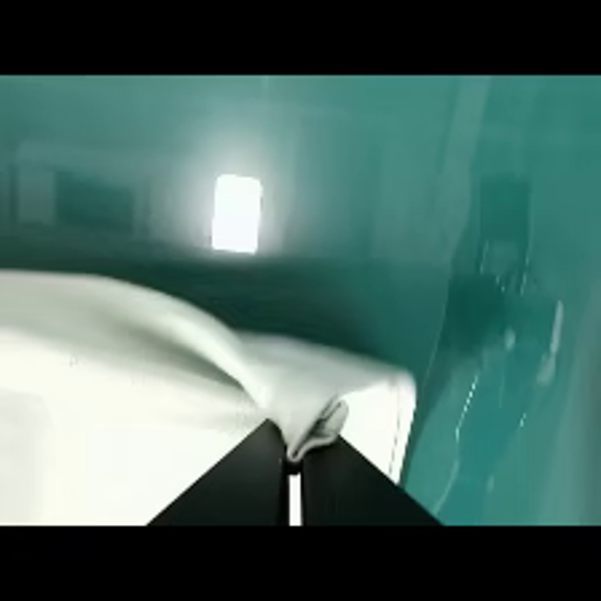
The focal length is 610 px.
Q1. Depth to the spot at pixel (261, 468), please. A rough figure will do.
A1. Maybe 0.13 meters.

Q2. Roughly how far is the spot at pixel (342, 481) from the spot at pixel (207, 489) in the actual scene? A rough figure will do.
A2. I'd say 0.03 meters.

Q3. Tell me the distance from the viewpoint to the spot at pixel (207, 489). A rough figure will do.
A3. Close to 0.12 meters.

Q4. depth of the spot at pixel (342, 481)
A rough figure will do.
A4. About 0.12 meters from the camera.

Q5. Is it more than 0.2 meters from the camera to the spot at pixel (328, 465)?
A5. nope

